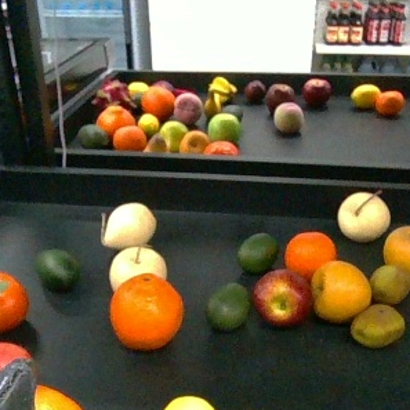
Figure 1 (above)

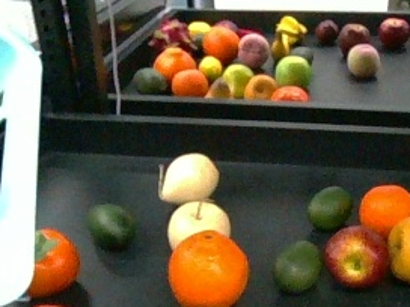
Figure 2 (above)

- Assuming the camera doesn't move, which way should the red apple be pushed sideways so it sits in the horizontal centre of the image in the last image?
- left
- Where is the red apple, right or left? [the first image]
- right
